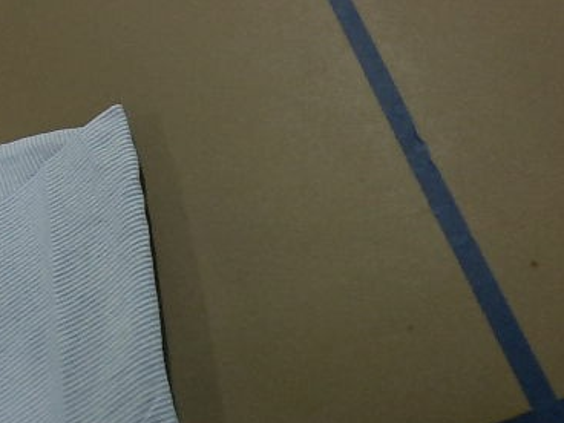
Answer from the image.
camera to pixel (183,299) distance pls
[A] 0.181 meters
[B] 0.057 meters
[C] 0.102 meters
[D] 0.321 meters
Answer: [D] 0.321 meters
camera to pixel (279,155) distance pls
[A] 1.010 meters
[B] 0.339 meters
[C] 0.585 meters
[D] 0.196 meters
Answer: [B] 0.339 meters
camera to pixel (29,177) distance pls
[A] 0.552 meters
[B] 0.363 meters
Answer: [B] 0.363 meters
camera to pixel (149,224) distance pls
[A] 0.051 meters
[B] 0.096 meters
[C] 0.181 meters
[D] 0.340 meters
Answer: [D] 0.340 meters
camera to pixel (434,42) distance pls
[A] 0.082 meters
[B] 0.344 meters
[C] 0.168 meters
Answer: [B] 0.344 meters
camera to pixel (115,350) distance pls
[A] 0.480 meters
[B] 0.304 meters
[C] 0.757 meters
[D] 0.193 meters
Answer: [B] 0.304 meters
